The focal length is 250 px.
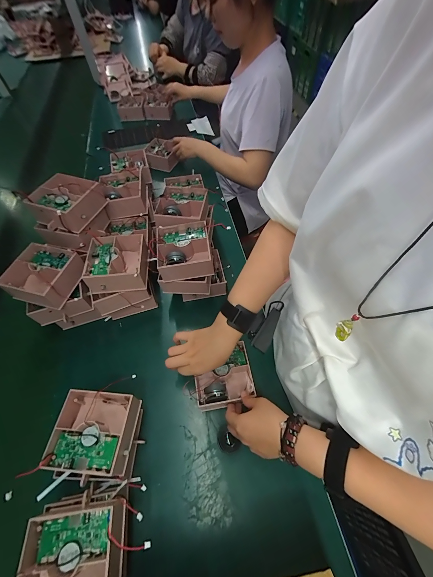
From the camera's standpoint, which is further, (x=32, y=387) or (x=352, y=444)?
(x=32, y=387)

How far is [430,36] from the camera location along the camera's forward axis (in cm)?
14.6

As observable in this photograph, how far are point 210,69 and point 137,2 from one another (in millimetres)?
1196

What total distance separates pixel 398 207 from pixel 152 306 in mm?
476

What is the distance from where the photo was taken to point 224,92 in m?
1.042

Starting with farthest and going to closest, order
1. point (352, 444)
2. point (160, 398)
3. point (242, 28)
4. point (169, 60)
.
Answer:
point (169, 60) > point (242, 28) > point (160, 398) > point (352, 444)

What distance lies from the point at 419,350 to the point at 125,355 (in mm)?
468

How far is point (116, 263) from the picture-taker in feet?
1.462

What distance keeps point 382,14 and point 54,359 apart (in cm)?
103.0

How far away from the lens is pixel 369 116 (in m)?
0.184

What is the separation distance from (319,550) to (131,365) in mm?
402

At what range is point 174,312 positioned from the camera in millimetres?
598

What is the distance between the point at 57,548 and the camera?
292 mm

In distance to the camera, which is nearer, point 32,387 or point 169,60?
point 32,387

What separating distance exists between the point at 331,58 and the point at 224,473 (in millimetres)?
2691

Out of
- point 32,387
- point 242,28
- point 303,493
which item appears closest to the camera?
point 303,493

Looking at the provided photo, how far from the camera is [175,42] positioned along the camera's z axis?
3.779 feet

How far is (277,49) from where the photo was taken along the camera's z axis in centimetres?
62.2

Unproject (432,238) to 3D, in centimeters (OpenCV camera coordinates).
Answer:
(14.0, -3.2, 16.0)

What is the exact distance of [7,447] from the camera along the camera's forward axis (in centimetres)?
74.9

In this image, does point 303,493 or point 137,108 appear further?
point 137,108

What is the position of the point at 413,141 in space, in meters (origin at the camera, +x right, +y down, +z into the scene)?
(0.128, -0.096, 0.160)

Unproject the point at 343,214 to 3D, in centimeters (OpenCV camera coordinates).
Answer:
(10.8, -6.3, 21.1)
